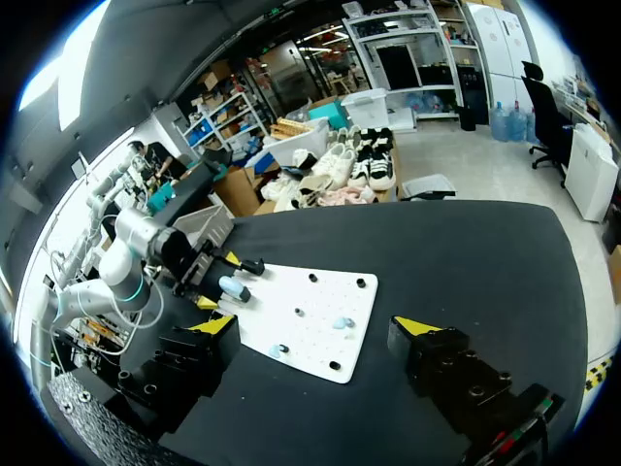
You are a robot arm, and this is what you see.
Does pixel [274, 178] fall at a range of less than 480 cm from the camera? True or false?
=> True.
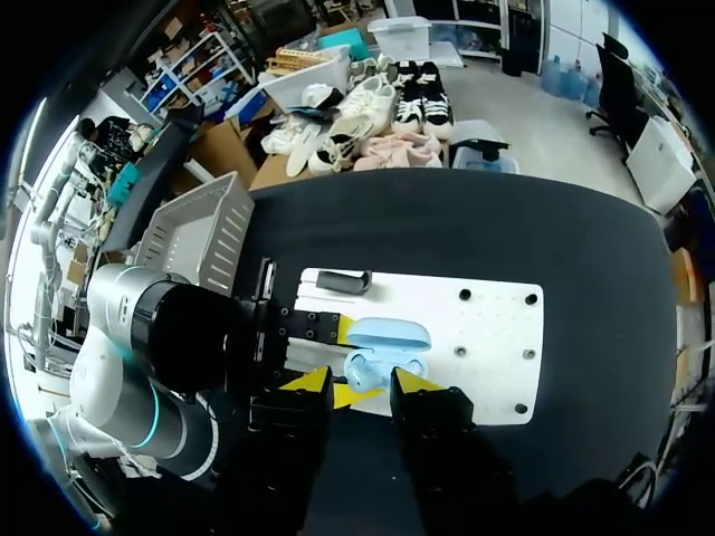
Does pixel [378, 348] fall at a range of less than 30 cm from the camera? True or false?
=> True.
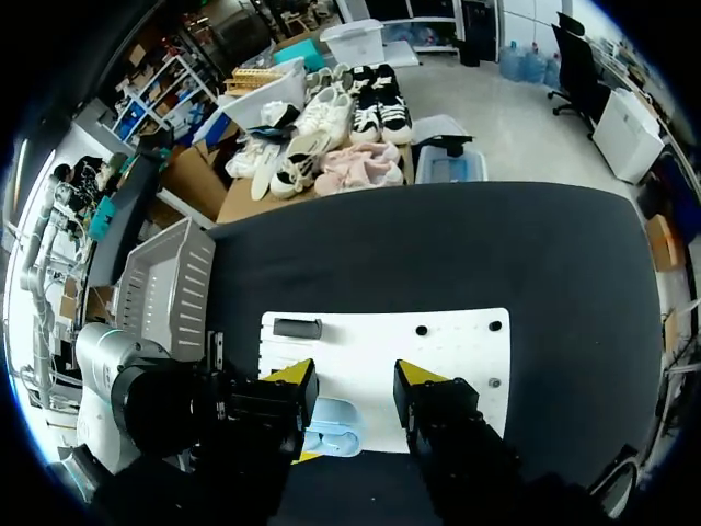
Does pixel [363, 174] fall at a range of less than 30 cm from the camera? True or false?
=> False.
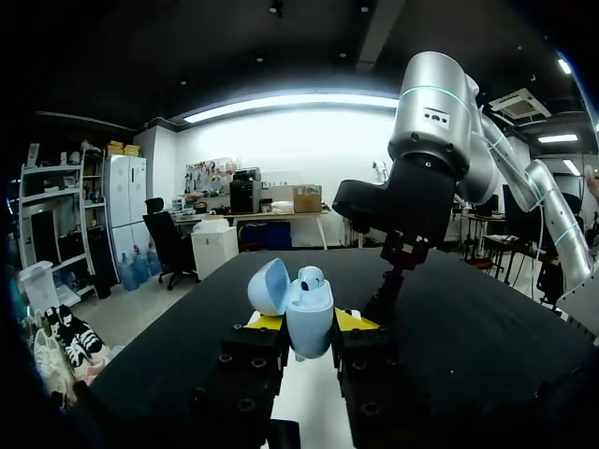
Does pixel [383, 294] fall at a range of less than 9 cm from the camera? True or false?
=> False.
